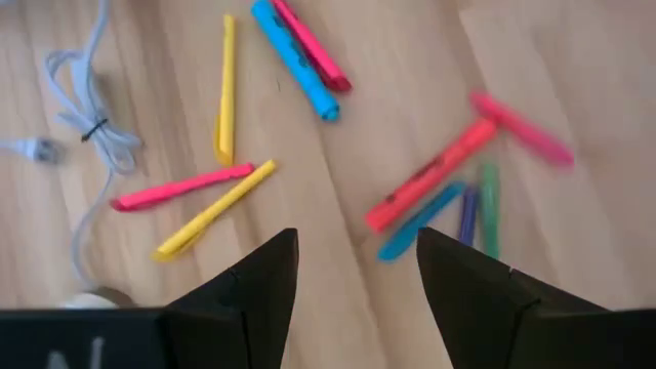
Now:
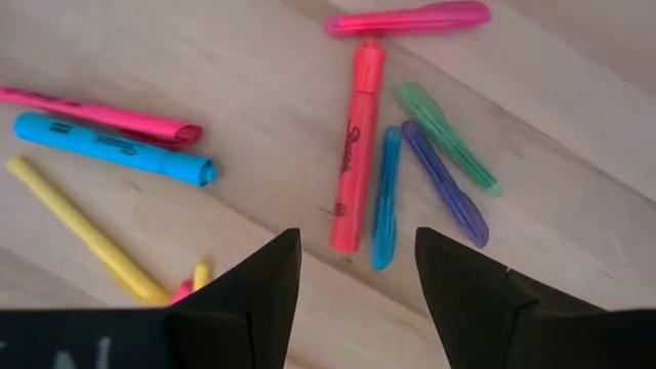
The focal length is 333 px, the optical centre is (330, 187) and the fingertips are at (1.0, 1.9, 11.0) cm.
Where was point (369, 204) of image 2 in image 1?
[409, 213]
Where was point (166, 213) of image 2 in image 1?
[281, 116]
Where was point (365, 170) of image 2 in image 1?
[426, 189]
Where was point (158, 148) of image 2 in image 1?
[318, 75]
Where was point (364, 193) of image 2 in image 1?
[414, 202]
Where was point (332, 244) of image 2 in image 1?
[366, 217]
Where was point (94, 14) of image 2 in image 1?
out of view
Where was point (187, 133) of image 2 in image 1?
[340, 83]
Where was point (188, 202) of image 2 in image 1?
[300, 121]
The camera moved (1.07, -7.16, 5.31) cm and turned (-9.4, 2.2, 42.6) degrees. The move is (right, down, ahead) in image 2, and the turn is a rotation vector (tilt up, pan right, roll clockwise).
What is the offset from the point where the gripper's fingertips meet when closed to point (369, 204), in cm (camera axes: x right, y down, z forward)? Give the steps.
Same point in image 1: (409, 213)
Lens distortion: small
Without the rotation = (409, 213) rotated by (9.4, -2.2, -42.6) degrees = (375, 107)
Shift in y = 107 − 204 = -97 px
Pixels from centre = 107 − 187 = -80 px
Depth = (focal length × move down − pixels from centre × move ahead) ÷ shift = (333 × (-7.16) − (-80) × 5.31) ÷ (-97) = (-2384.28 − (-424.8)) ÷ (-97) = -1959.48 ÷ (-97) = 20.2 cm
Right of the camera = (x − centre x) × depth ÷ focal length = (369 − 330) × 20.2 ÷ 333 = 2.4 cm
Down from the camera = (y − centre y) × depth ÷ focal length = (204 − 187) × 20.2 ÷ 333 = 1.0 cm
From the fingertips = (right, down, depth) − fingertips = (2.4, 1.0, 20.2) − (1.0, 1.9, 11.0) = (1.4, -0.9, 9.2) cm
Is that point where the fingertips would close? no
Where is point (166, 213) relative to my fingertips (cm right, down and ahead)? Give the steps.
Same point in image 1: (281, 116)
Lens distortion: small
Without the rotation = (281, 116) rotated by (9.4, -2.2, -42.6) degrees = (210, 121)
Shift in y = 121 − 213 = -92 px
Pixels from centre = 121 − 187 = -66 px
Depth = (focal length × move down − pixels from centre × move ahead) ÷ shift = (333 × (-7.16) − (-66) × 5.31) ÷ (-92) = (-2384.28 − (-350.46)) ÷ (-92) = -2033.82 ÷ (-92) = 22.1 cm
Right of the camera = (x − centre x) × depth ÷ focal length = (166 − 330) × 22.1 ÷ 333 = -10.9 cm
Down from the camera = (y − centre y) × depth ÷ focal length = (213 − 187) × 22.1 ÷ 333 = 1.7 cm
From the fingertips = (right, down, depth) − fingertips = (-10.9, 1.7, 22.1) − (1.0, 1.9, 11.0) = (-11.9, -0.2, 11.1) cm
Is that point where the fingertips would close? no
